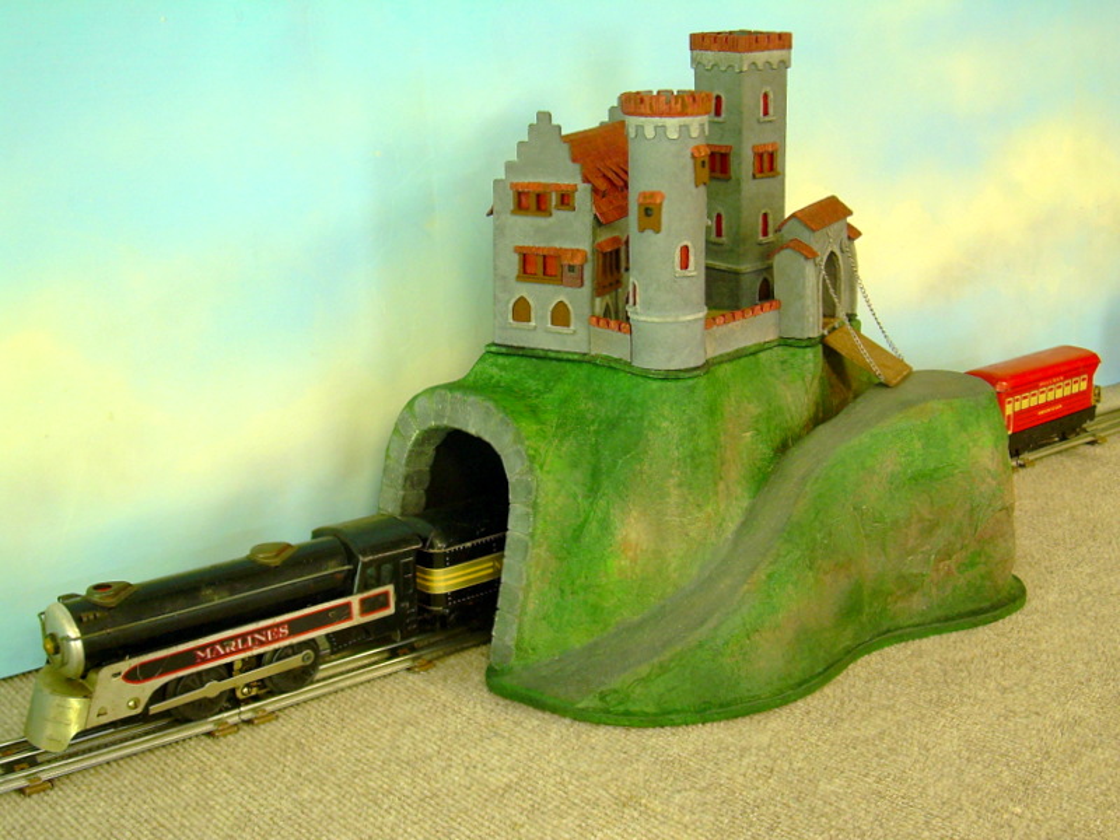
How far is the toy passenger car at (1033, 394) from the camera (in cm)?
127.9
